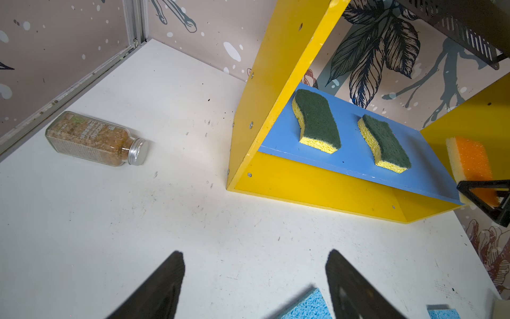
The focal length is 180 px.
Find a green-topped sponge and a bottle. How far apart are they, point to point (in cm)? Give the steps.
Green-topped sponge: pixel (319, 136), depth: about 27.5 cm
Bottle: pixel (82, 136), depth: about 25.8 cm
Difference across the image: about 34.7 cm
Depth difference = 27.5 - 25.8 = 1.7 cm
Total distance = sqrt(difference across the image^2 + depth difference^2) = sqrt(34.7^2 + 1.7^2) = 34.7 cm
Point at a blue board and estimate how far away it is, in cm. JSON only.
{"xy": [427, 180], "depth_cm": 37.3}
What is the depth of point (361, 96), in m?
0.609
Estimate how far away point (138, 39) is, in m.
0.528
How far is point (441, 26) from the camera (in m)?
0.331
